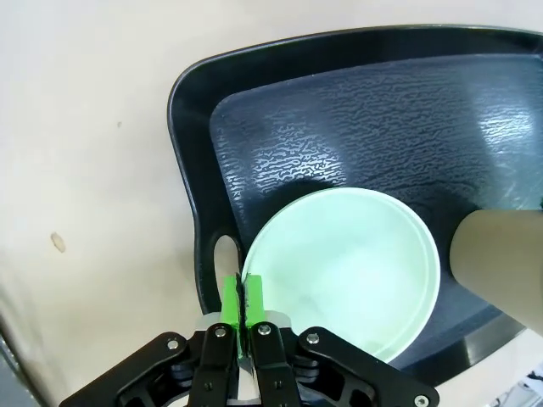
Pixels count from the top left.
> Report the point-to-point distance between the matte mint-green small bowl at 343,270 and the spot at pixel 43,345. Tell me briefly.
Around 25.7 centimetres, point to point.
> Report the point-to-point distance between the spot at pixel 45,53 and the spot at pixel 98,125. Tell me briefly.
Around 7.9 centimetres, point to point.
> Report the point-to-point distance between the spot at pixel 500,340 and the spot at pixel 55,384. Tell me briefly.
Around 43.3 centimetres, point to point.
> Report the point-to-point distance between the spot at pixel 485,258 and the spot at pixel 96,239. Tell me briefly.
Around 26.5 centimetres, point to point.
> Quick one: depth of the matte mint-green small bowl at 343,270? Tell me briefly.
Estimated at 18.0 centimetres.
